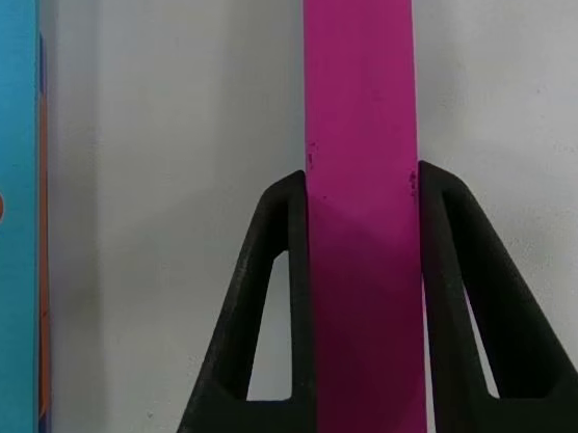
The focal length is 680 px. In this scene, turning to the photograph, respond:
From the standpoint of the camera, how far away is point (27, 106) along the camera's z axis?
0.394 feet

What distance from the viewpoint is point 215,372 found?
9.1 centimetres

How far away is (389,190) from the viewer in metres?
0.124

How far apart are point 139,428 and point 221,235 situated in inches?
1.58

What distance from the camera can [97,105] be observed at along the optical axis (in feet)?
0.433

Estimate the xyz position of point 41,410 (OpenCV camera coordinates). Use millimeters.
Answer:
(-45, 35, 124)

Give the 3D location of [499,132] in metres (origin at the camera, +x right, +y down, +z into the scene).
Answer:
(0.044, -0.018, 0.140)

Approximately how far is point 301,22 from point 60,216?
0.200ft

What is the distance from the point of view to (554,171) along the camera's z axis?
141 mm

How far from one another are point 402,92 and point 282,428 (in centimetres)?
6.9

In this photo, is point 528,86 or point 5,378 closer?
point 5,378

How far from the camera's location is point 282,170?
13.5 cm

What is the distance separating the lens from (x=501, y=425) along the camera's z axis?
3.18 inches

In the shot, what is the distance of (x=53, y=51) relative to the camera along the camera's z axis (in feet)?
0.433

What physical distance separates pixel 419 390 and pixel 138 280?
0.057m

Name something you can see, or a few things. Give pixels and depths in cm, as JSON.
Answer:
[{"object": "pink strip", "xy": [359, 48], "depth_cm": 12.7}]
